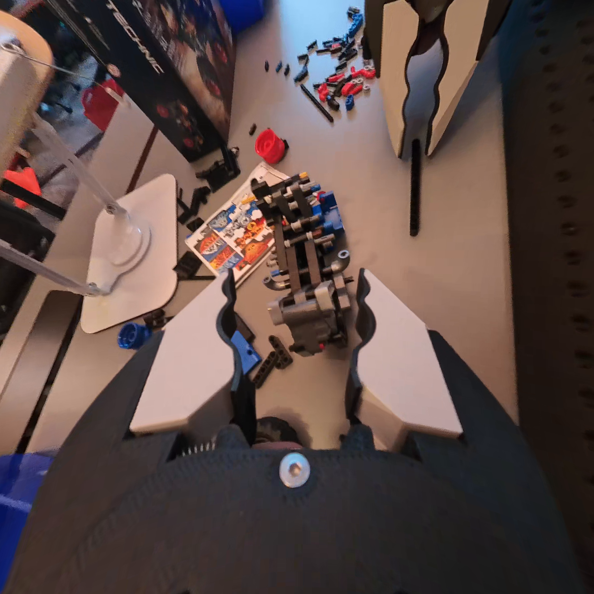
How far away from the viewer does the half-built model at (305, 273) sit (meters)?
0.19 m
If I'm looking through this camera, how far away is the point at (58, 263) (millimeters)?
426 mm
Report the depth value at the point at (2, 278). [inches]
39 in
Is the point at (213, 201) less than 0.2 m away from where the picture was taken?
no
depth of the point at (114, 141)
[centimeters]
50 cm
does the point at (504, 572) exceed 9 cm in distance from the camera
no
